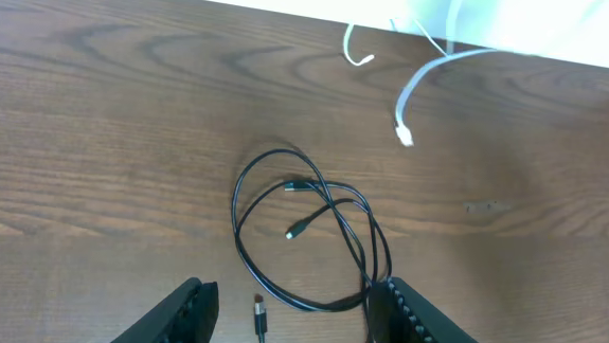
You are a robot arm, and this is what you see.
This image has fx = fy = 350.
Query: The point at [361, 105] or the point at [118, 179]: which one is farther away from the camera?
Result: point at [361, 105]
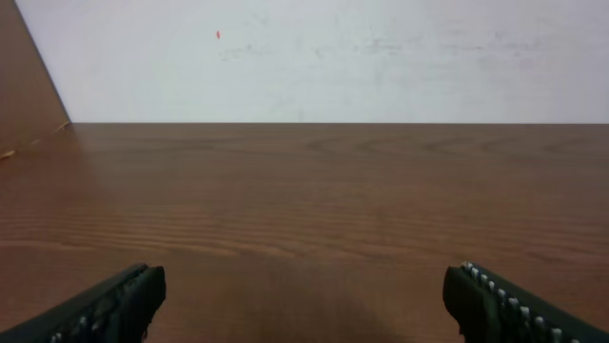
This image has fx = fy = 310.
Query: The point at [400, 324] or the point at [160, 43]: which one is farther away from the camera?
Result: point at [160, 43]
